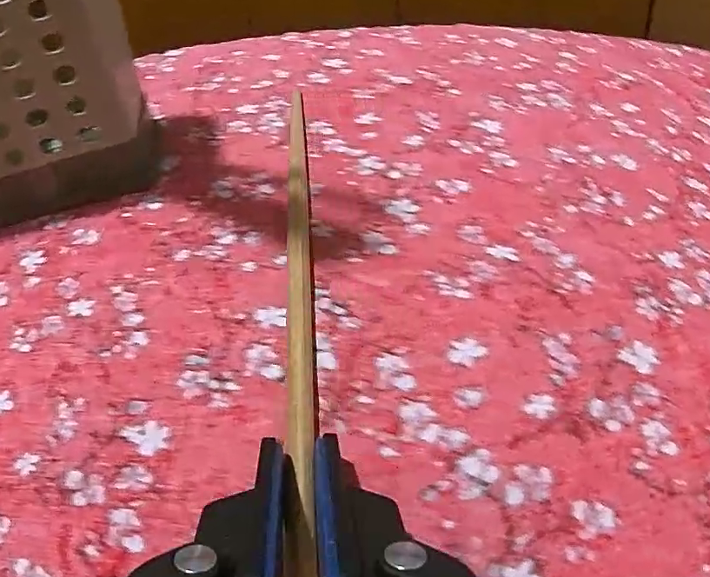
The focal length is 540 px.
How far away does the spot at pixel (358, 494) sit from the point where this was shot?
Roughly 9.6 centimetres.
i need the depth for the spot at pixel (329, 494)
The spot at pixel (329, 494) sits about 9.5 centimetres away.
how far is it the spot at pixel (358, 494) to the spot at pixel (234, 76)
It's about 24.4 centimetres.
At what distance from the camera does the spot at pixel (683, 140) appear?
It's about 23.0 centimetres away.
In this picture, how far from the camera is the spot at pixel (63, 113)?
Its depth is about 17.5 centimetres.
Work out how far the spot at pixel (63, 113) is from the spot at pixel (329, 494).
Roughly 17.0 centimetres in a straight line.
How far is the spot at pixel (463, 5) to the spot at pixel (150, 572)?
144.4 centimetres
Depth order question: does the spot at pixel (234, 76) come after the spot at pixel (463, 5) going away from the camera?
No.
